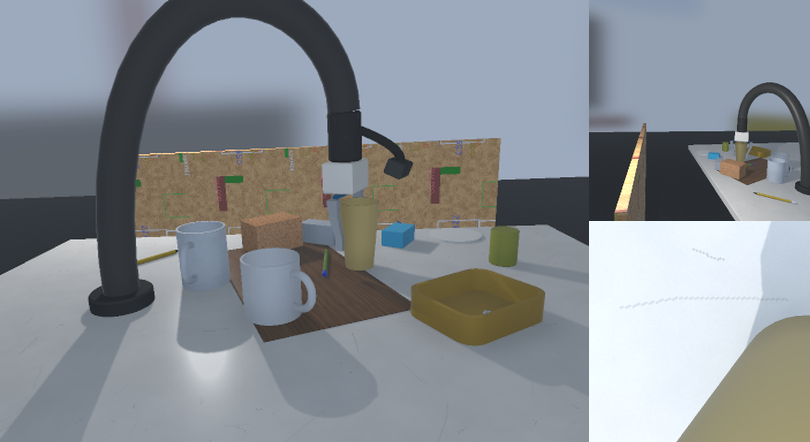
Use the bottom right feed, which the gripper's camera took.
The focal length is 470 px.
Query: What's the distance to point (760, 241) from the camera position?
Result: 15.4 centimeters.
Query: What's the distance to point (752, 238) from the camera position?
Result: 15.4 centimeters.
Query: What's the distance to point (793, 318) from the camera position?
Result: 15.3 centimeters.
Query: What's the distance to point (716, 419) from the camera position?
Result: 7.5 centimeters.
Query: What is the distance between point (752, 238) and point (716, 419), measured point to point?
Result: 9.2 centimeters.
